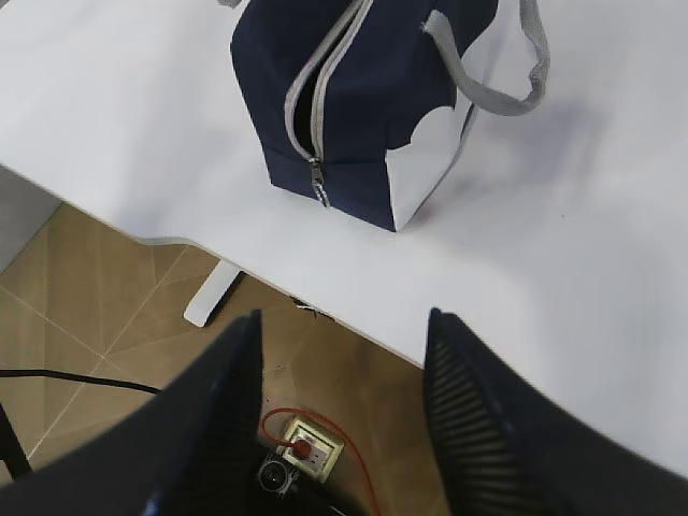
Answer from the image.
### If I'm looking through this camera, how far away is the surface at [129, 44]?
64.1 centimeters

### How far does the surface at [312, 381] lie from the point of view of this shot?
120.4 centimeters

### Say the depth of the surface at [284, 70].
34.1 centimeters

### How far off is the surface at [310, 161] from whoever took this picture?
43.0 centimeters

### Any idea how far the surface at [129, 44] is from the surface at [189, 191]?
23.6 centimeters

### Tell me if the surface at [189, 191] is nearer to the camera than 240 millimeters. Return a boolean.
false

